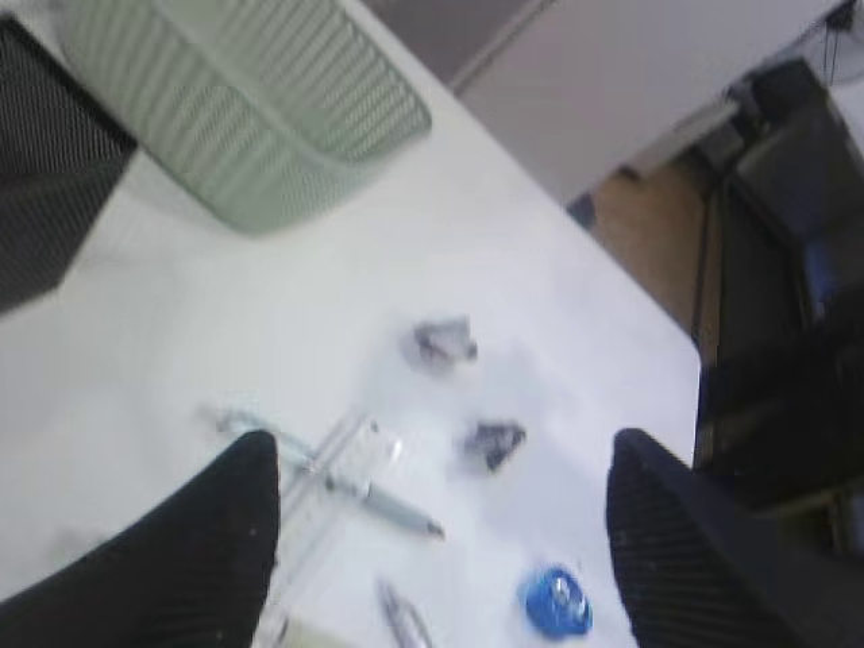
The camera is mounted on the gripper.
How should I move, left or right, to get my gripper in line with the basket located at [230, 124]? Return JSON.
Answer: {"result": "left"}
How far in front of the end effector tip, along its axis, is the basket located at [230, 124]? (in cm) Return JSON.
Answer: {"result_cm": 25.6}
